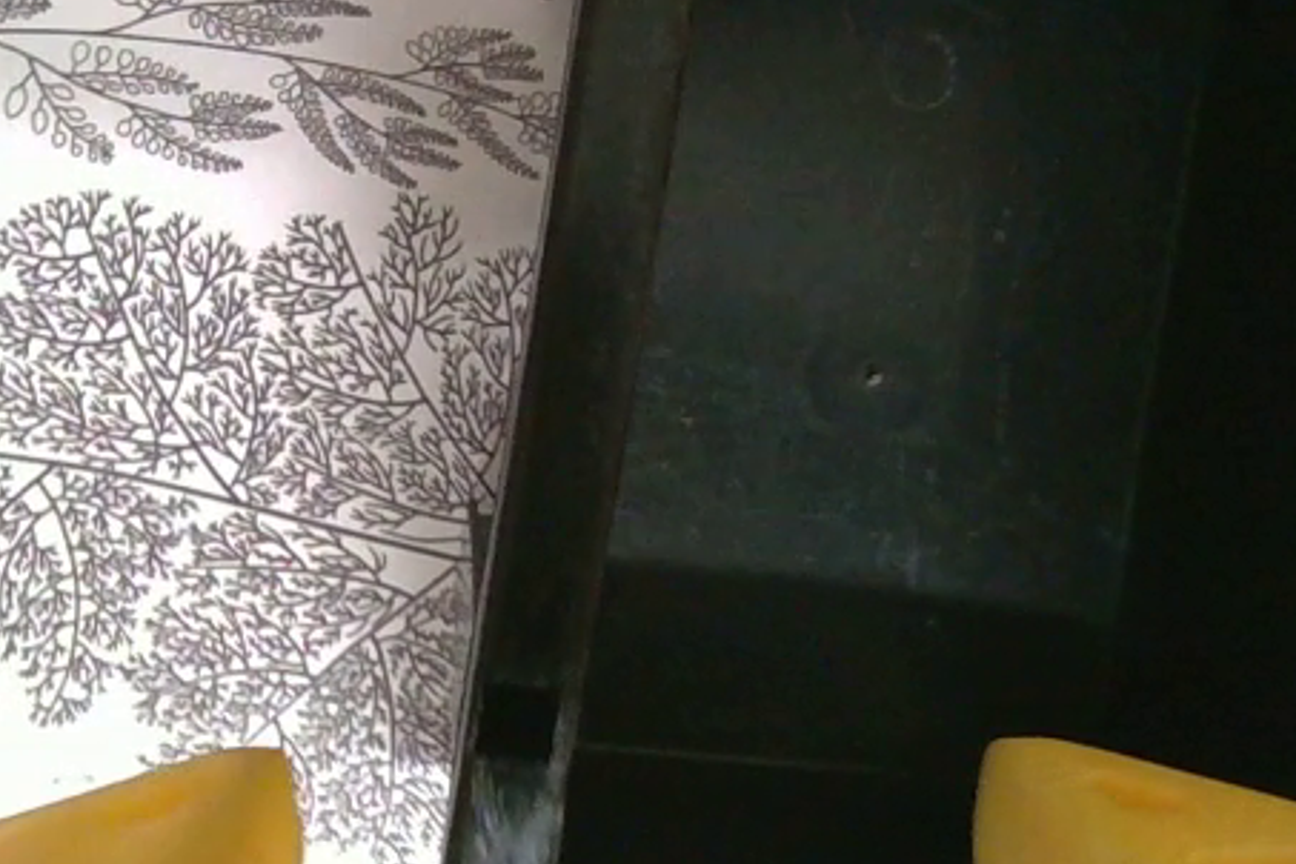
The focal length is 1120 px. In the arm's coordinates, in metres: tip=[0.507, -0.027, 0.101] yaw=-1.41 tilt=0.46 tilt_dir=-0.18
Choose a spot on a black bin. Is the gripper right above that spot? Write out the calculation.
Black bin: pixel (1028, 356)
Where the gripper would land: (553, 595)
Error right in the image ≈ 0.079 m
Error up in the image ≈ 0.036 m
Image right, in the arm's axes = (cos(yaw), sin(yaw)) = (cos(-1.41), sin(-1.41)) = (0.160, -0.987)
Image up, in the arm's axes = (-sin(yaw), cos(yaw)) = (0.987, 0.160)
Move = error right · image right + error up · image up = 0.079 · (0.160, -0.987) + 0.036 · (0.987, 0.160) = (0.048, -0.072) m
New position = tip + move = (0.507, -0.027) + (0.048, -0.072) = (0.555, -0.099) m
Distance to move = √(0.048² + (-0.072)²) = 0.087 m
Lined up (within 0.02 m)? 0.087 ≥ 0.02, so no
